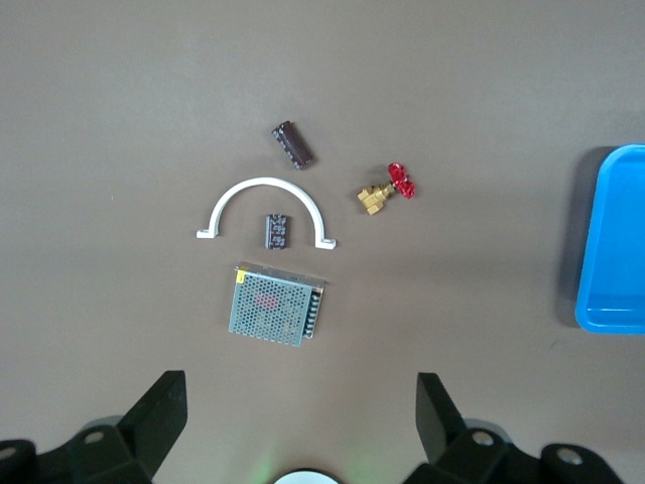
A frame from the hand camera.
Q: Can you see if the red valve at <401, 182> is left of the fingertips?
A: No.
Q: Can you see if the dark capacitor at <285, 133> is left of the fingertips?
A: Yes.
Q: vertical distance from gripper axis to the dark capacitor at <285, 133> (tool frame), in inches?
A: Up by 7.1 inches.
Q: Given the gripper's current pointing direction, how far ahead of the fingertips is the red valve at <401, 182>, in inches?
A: Around 13.8 inches.
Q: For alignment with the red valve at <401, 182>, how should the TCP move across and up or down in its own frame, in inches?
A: Right by 4.2 inches, then up by 4.5 inches.
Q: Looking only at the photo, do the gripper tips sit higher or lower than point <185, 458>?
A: Higher.
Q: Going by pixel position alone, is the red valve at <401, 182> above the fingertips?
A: Yes.
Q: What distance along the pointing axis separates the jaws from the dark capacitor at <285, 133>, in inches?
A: Around 14.7 inches.
